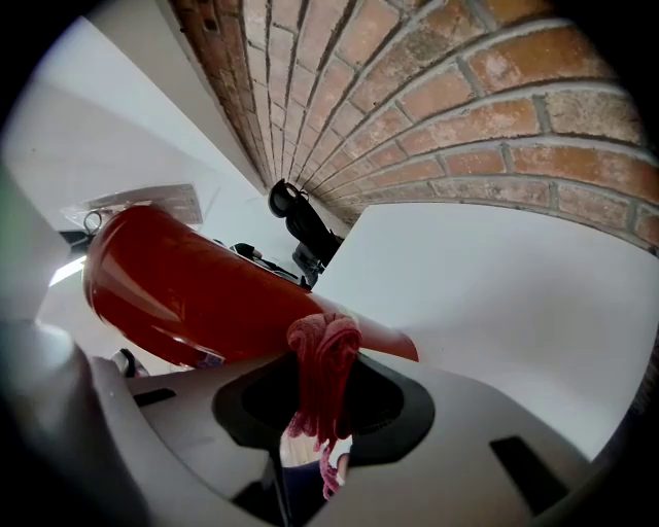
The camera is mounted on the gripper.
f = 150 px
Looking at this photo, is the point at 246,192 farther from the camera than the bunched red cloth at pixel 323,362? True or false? True
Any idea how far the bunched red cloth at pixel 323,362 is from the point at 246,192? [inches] 111.2 inches
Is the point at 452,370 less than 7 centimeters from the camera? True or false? False
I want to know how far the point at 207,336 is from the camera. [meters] 0.087 meters
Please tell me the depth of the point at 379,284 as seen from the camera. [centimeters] 36.8 centimeters
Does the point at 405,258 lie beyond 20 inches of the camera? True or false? False
